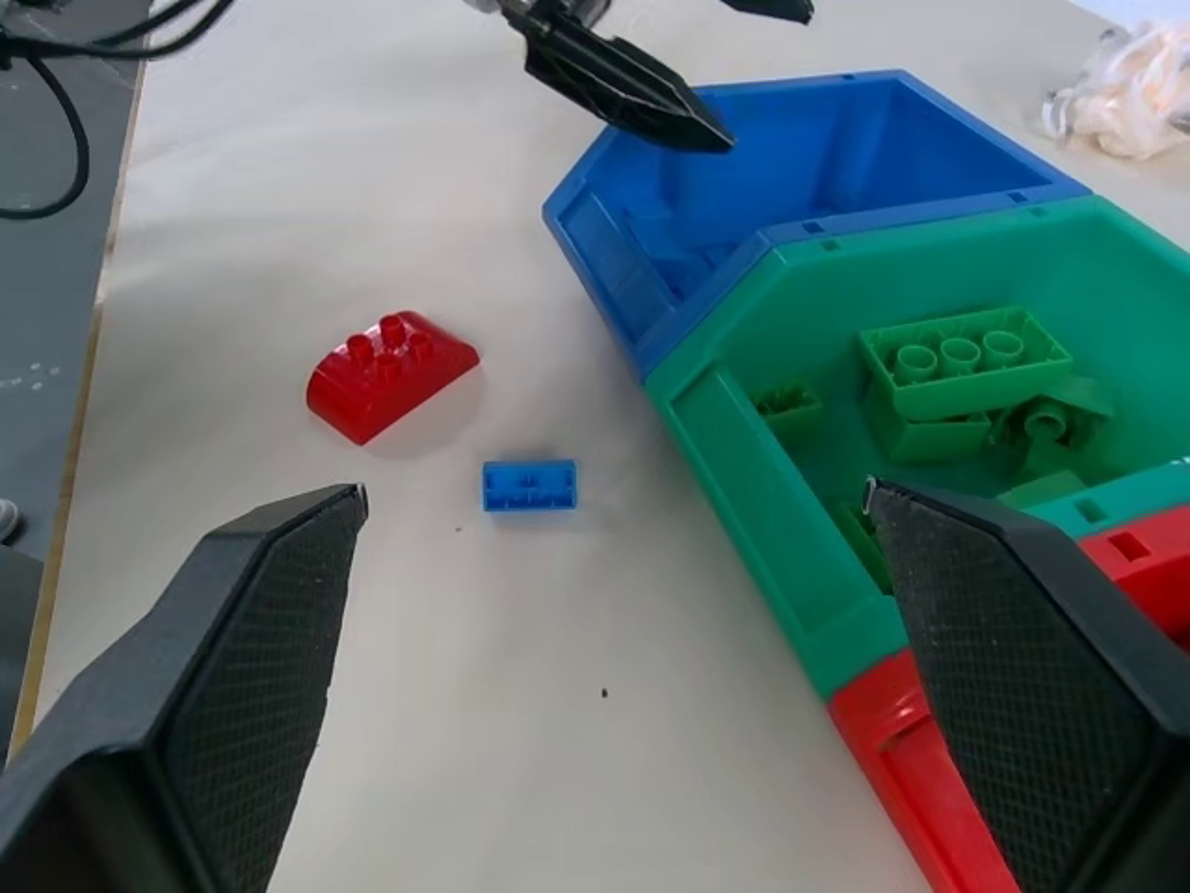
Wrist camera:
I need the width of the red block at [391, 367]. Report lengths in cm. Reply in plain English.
The real width of the red block at [391, 367] is roughly 3.3cm.

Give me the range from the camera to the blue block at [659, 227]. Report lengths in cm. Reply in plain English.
The camera sees the blue block at [659, 227] at a depth of 32.0cm.

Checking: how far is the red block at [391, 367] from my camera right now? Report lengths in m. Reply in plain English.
Looking through the camera, the red block at [391, 367] is about 0.264m away.

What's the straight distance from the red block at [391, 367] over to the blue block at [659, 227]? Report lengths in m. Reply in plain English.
A straight line from the red block at [391, 367] to the blue block at [659, 227] would be 0.134m long.

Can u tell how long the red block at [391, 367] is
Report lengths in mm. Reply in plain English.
Physically, the red block at [391, 367] is about 56mm in length.

